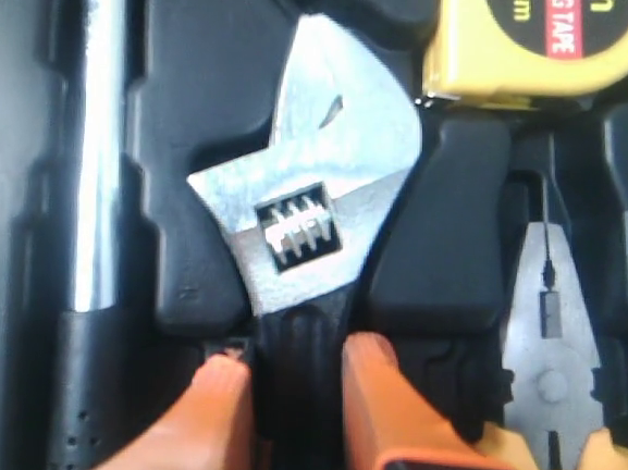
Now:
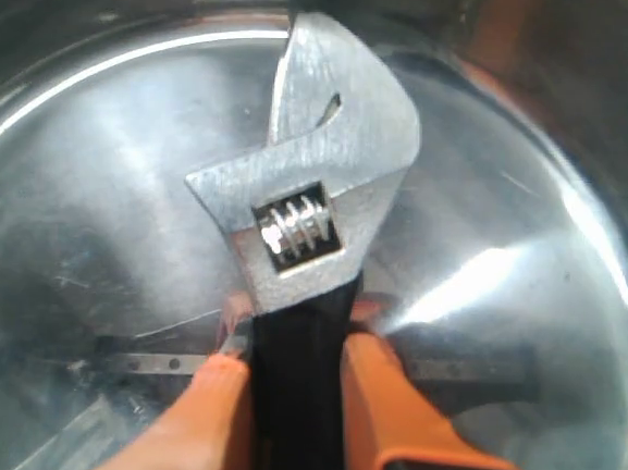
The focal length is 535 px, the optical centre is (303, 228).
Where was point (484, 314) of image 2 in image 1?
out of view
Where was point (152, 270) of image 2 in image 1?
out of view
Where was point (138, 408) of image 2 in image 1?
out of view
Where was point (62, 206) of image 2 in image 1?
out of view
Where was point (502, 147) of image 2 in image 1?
out of view
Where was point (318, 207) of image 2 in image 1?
moved
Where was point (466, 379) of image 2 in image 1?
out of view
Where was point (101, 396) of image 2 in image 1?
out of view
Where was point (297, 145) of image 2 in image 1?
moved
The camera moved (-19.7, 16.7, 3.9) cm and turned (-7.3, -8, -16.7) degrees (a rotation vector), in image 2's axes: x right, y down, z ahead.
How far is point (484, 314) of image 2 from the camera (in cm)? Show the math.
In image 1: out of view, so can't triangulate
Depth ~ 12.4 cm
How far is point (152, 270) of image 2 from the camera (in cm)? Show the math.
In image 1: out of view, so can't triangulate
Depth ~ 12.7 cm
